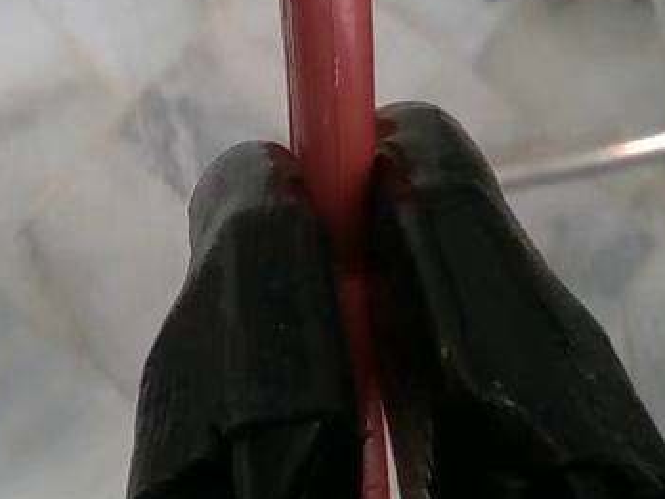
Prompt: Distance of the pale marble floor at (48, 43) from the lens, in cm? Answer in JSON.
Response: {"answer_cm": 77.4}

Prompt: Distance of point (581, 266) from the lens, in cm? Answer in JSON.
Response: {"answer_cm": 92.2}

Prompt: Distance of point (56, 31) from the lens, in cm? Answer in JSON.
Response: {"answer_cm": 78.1}

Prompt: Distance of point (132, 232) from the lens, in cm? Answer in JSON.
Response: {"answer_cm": 76.6}

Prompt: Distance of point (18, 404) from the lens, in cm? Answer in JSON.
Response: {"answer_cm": 68.6}

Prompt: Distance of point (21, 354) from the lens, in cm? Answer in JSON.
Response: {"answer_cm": 69.8}

